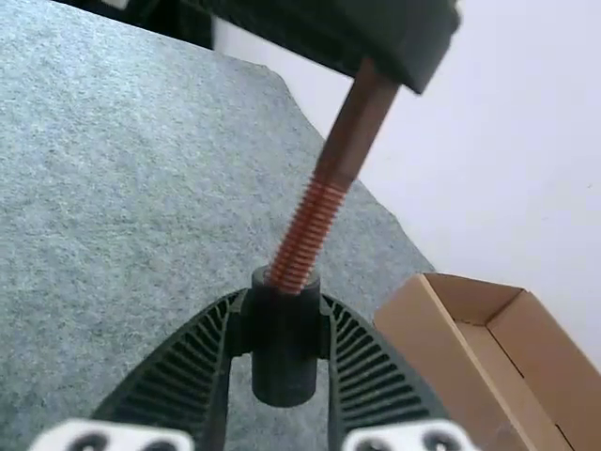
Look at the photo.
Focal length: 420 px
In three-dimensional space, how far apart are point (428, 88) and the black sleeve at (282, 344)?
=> Roughly 49.6 centimetres in a straight line.
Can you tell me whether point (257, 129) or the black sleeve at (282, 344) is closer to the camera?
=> That's the black sleeve at (282, 344).
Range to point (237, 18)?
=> That's 10.5 centimetres.
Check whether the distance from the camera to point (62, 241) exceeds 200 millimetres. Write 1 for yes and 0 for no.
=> 1
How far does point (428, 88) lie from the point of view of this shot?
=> 54.0 centimetres or so.
